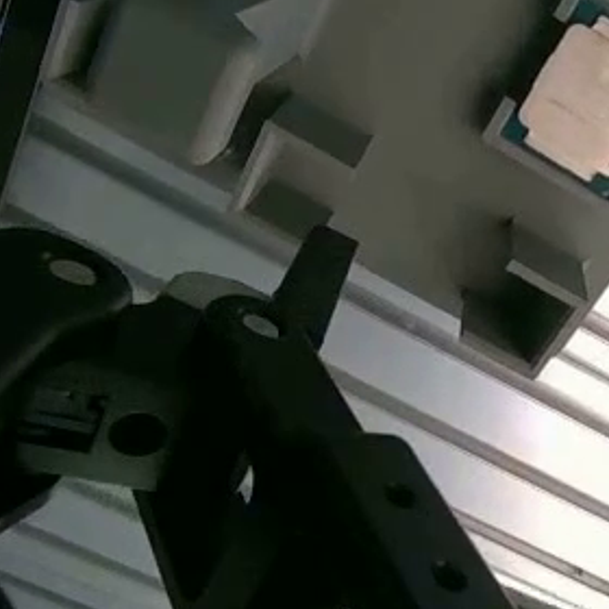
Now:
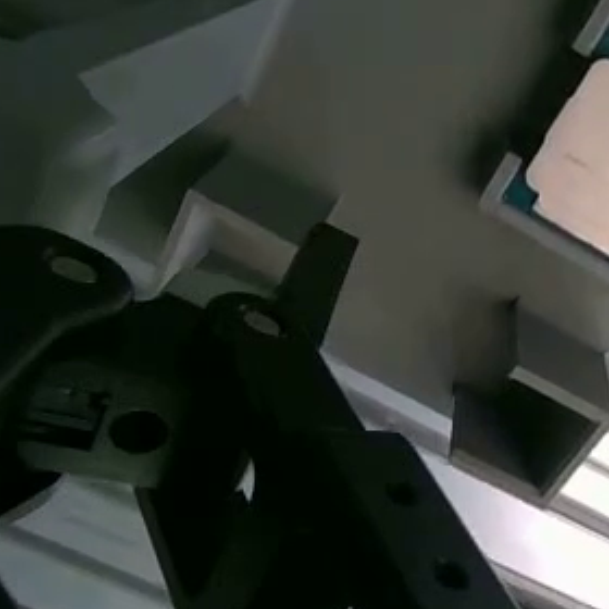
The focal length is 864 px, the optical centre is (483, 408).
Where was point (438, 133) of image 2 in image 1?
[450, 84]
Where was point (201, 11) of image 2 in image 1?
out of view
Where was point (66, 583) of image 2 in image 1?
hidden
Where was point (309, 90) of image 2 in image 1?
[352, 49]
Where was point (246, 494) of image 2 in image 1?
on the gripper
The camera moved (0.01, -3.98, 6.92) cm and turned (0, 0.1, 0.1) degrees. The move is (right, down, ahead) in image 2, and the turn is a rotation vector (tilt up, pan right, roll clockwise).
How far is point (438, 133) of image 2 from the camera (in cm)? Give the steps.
In image 1: (450, 84)
Lens distortion: small
With the camera's turn undone = (450, 84) rotated by (0, -0.1, -0.1) degrees = (448, 84)
Shift in y = 84 - 133 = -49 px
Pixels from centre = 84 - 408 = -324 px
Depth = (focal length × move down - pixels from centre × move ahead) / shift = (864 × (-3.98) - (-324) × 6.92) / (-49) = (-3438.72 - (-2242.08)) / (-49) = -1196.64 / (-49) = 24.4 cm
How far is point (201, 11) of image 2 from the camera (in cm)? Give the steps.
In image 1: out of view, so can't triangulate
Depth by eye ≈ 17.0 cm
